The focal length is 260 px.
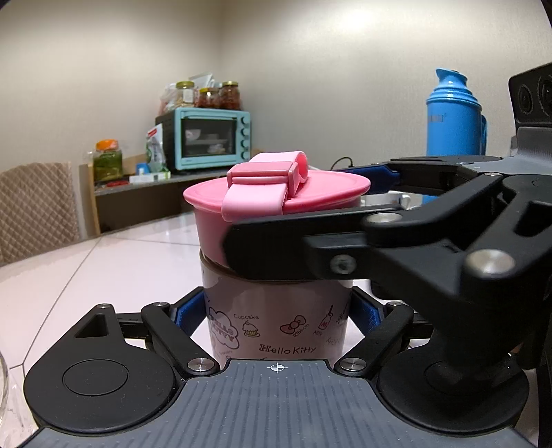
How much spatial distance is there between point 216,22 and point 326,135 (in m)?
1.16

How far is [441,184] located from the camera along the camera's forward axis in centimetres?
12.3

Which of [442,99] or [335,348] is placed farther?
[442,99]

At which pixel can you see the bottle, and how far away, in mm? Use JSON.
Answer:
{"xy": [276, 327], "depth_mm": 99}

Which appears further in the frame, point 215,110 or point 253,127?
point 253,127

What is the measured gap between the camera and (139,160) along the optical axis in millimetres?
1183

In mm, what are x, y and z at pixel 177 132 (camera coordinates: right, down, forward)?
(-447, -434, 1061)

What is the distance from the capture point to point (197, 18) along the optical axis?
118.6 centimetres

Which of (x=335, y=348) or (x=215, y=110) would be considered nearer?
(x=335, y=348)

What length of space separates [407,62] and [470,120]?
2.103 ft

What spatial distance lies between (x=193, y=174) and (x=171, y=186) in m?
0.25

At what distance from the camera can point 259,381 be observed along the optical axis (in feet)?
0.18

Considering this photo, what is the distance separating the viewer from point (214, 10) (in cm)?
124.2

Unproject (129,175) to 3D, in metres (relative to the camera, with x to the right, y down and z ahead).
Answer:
(-0.696, -0.249, 1.071)

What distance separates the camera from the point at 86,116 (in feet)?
3.04

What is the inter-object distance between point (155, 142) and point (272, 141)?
59.5 centimetres

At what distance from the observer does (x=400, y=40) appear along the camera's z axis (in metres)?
0.76

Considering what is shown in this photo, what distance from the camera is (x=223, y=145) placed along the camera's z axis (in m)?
1.29
